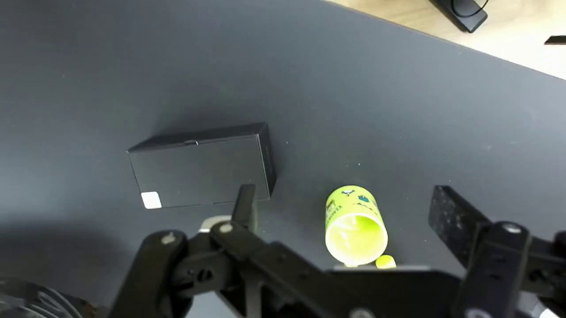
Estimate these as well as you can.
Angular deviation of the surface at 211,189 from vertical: 88 degrees
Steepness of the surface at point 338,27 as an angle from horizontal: 0 degrees
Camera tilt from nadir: 21 degrees
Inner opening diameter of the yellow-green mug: 7.9 cm
